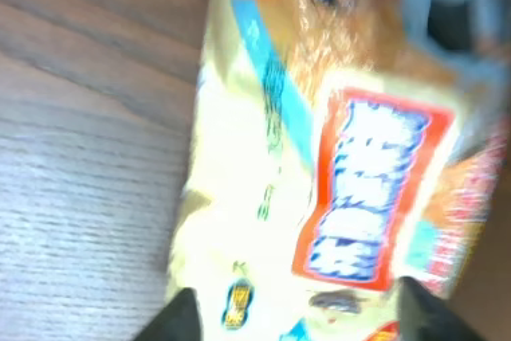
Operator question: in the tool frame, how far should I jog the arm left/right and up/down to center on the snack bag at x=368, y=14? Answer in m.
Move 0.025 metres right and 0.056 metres up.

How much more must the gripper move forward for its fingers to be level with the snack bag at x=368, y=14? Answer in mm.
75 millimetres forward.

